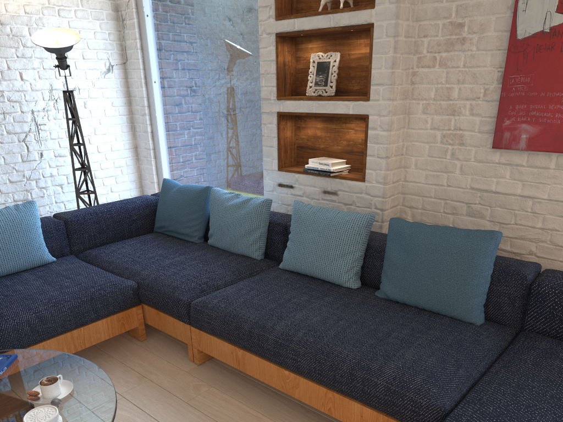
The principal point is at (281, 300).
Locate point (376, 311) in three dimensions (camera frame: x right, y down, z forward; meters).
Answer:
(0.46, 0.05, 2.29)

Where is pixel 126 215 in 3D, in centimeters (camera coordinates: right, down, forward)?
(-113, -62, 348)

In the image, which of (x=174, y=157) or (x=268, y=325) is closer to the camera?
(x=268, y=325)

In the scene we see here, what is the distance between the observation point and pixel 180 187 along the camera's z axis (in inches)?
135

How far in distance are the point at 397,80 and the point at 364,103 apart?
21 centimetres

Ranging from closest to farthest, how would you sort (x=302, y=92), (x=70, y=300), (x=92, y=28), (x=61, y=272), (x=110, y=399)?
(x=110, y=399) < (x=70, y=300) < (x=61, y=272) < (x=302, y=92) < (x=92, y=28)

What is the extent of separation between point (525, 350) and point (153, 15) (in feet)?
12.5

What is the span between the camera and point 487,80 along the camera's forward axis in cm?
237

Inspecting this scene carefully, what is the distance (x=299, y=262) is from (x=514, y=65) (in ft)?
4.61

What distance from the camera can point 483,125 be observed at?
2.44m

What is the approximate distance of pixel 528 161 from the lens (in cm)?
236

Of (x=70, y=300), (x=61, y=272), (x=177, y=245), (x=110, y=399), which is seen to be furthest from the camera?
(x=177, y=245)

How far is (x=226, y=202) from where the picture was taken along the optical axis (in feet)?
10.3

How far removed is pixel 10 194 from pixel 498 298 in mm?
3636

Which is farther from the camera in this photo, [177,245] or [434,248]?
[177,245]

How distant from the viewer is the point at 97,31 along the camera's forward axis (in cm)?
398

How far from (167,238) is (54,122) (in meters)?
1.52

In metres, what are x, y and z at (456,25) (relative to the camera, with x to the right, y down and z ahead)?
(0.87, -1.37, 2.38)

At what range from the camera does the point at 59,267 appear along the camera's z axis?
2.94 metres

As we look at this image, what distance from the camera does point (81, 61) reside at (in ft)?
13.0

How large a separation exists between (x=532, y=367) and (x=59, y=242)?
2845 mm

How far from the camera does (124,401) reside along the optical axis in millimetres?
2386

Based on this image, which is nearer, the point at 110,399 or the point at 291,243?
the point at 110,399
